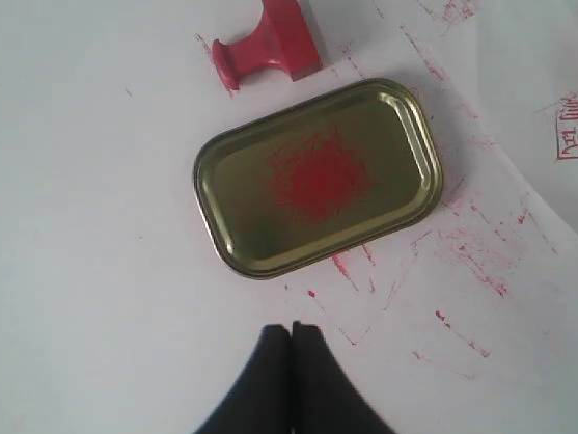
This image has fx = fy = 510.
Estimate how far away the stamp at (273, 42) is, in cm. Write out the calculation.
Physical size ≈ 5.5 cm
Endpoints: (215, 66), (308, 28)
Size in the image = sqrt((308 - 215)^2 + (66 - 28)^2) = 100 px
Distance from the camera = focal length * physical size / size in the image = 510 * 5.5 / 100 = 28.1 cm
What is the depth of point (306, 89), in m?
0.29
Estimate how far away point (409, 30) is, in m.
0.30
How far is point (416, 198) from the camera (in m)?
0.30
